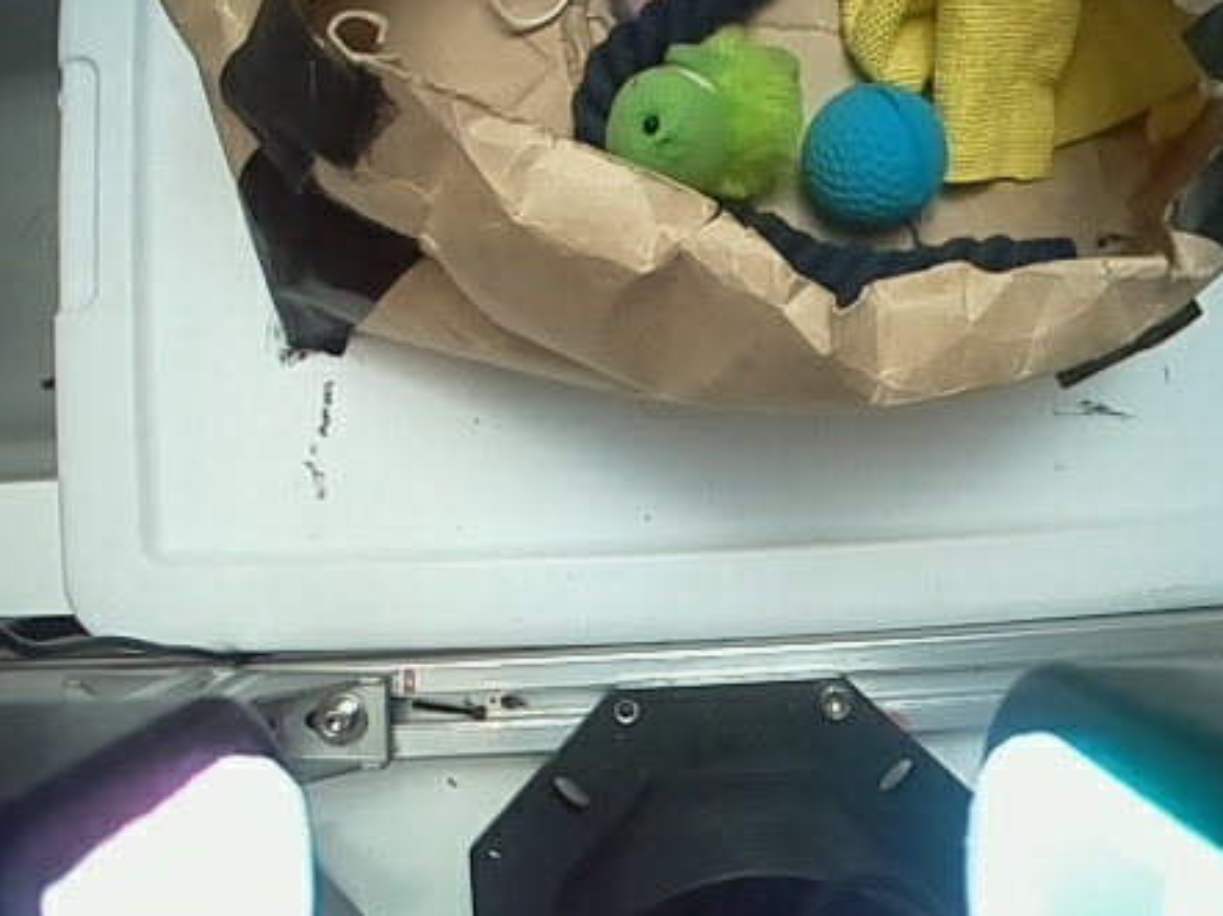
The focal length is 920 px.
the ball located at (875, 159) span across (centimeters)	4.0
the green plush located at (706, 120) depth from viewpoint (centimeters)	24.6
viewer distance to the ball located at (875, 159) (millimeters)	250
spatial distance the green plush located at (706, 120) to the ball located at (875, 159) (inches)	1.9
